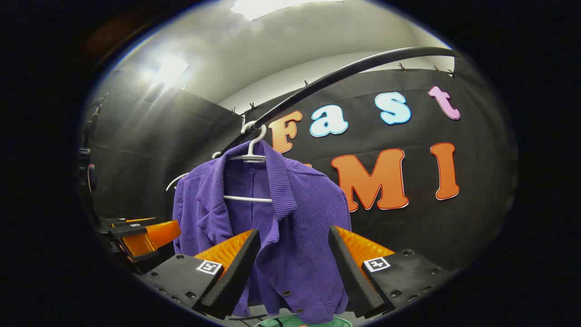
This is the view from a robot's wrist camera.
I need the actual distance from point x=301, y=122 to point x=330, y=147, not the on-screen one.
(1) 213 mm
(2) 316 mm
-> 2
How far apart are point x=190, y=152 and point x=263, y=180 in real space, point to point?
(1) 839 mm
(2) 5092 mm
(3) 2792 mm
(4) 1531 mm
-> 1
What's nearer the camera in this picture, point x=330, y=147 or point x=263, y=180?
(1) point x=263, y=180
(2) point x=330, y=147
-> 1
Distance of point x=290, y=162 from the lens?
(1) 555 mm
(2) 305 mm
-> 2
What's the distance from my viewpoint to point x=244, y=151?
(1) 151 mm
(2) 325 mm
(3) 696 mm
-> 2
